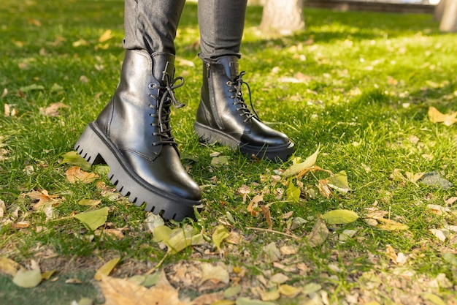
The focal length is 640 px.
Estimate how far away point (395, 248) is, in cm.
101.1
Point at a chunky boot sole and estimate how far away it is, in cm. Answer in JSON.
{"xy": [130, 178], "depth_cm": 105.9}
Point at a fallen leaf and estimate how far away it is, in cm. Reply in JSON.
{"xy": [177, 237], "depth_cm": 97.4}
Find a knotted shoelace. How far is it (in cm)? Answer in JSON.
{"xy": [166, 107], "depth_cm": 110.9}
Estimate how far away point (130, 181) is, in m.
1.06
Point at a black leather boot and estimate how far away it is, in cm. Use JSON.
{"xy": [143, 137], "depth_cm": 108.0}
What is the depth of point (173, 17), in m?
1.09
